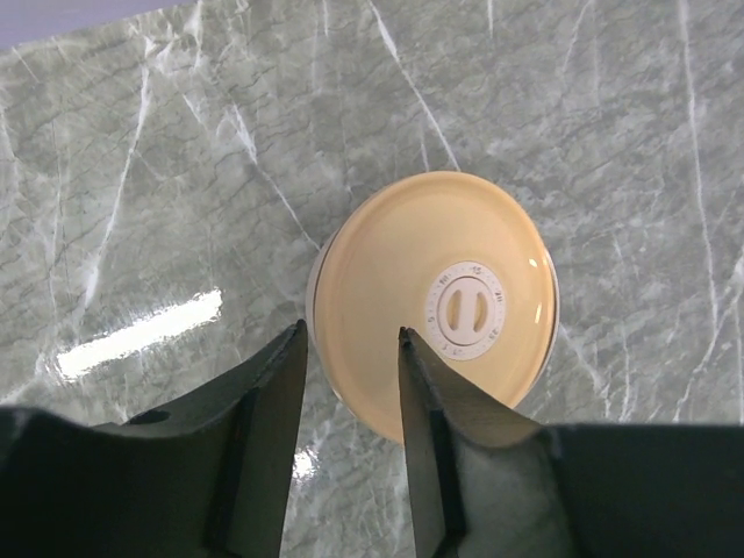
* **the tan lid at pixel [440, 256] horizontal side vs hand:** right
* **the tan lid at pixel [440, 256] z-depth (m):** 0.191
